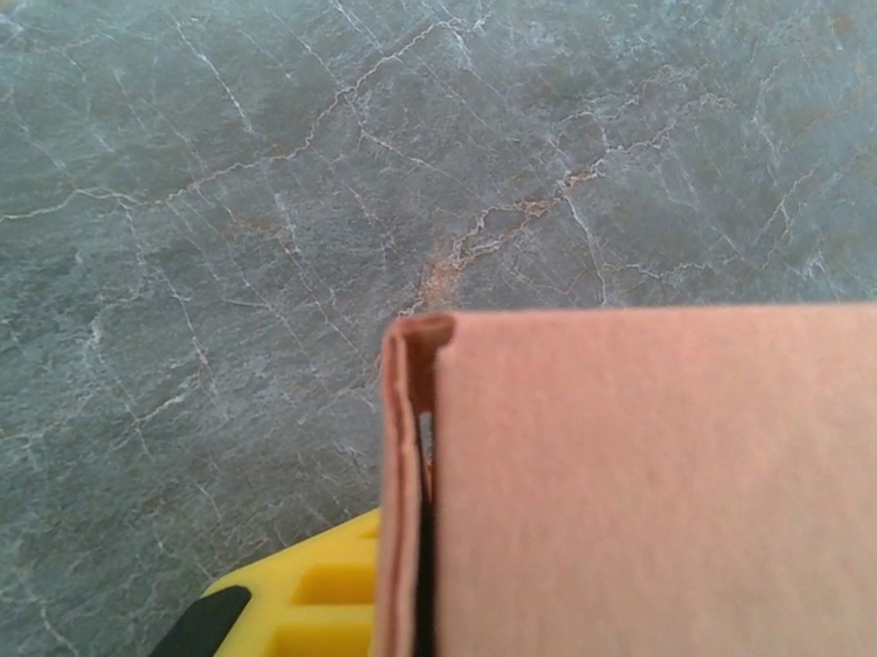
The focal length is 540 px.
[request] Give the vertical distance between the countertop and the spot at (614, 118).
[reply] It's 0 mm up.
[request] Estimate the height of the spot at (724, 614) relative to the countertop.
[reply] It's 87 mm up.
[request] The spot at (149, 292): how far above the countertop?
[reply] Its height is 0 mm.
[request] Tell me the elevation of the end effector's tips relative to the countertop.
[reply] The drop is 34 mm.
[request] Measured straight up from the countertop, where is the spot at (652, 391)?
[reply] It's 82 mm up.
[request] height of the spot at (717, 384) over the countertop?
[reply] Its height is 85 mm.
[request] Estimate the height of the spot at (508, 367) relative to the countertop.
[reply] It's 74 mm up.
